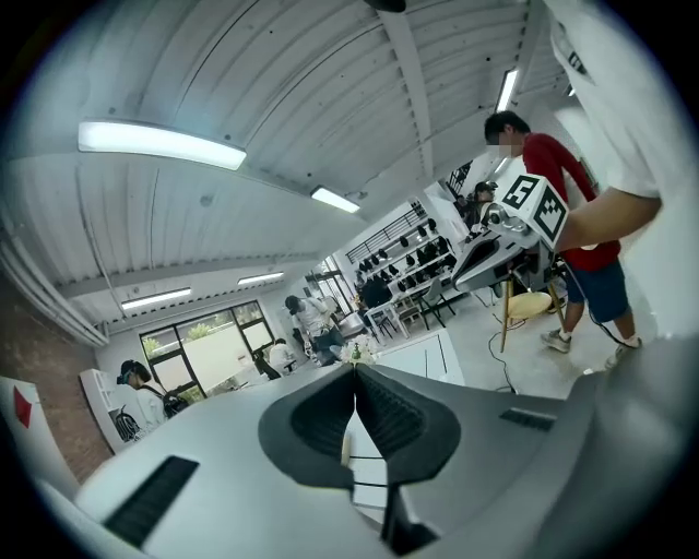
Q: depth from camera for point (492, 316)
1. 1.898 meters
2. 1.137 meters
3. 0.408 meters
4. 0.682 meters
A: 1. 1.898 meters
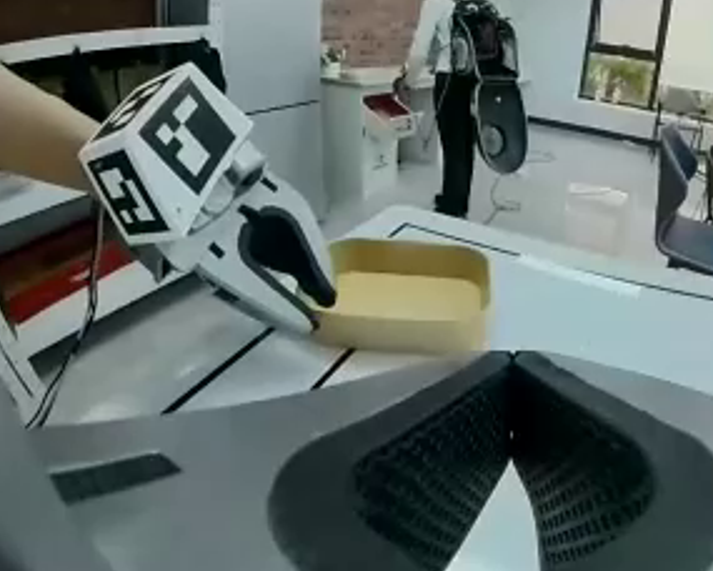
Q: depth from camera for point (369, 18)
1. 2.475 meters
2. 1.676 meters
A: 1. 2.475 meters
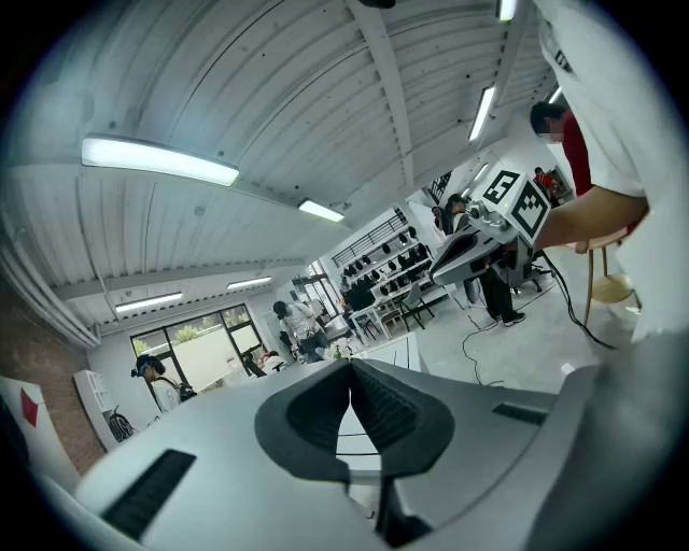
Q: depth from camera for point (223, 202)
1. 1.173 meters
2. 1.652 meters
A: 2. 1.652 meters
